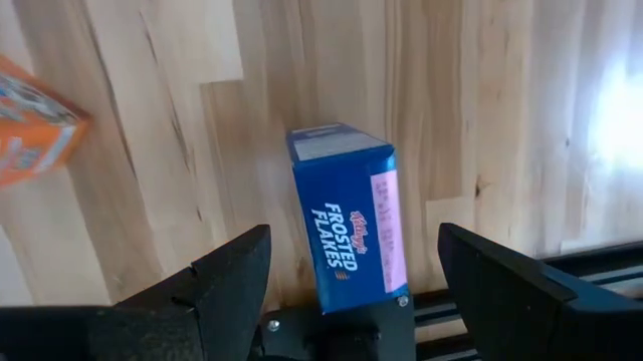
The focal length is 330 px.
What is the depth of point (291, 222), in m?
0.264
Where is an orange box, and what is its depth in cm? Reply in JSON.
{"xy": [43, 123], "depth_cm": 17.8}
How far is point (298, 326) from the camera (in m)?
0.260
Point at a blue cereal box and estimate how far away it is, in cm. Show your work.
Location: (345, 171)
Endpoints: (305, 222), (398, 204)
Span in pixels = √((398 − 305)² + (222 − 204)²) = 95 px
Actual span ≈ 3.9 cm
Distance = focal length × actual span / span in pixels = 330 × 3.9 / 95 = 13.5 cm
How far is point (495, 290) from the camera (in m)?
0.075
